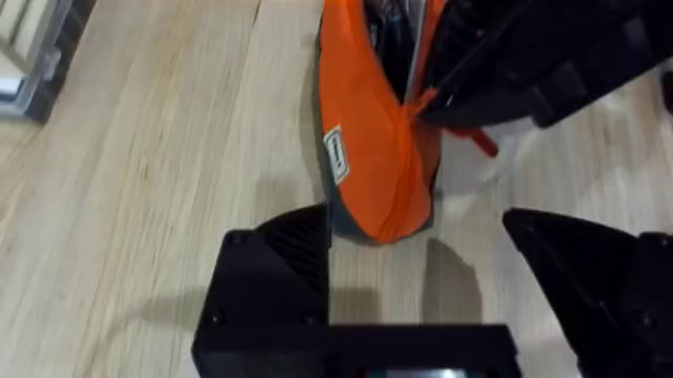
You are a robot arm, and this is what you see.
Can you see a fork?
No
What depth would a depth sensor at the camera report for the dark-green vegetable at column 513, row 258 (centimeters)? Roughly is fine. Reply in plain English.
I can't answer that: there isn't a dark-green vegetable in the photo.
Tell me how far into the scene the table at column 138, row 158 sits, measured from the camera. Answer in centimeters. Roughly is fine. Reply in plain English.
Estimated at 30 centimetres.
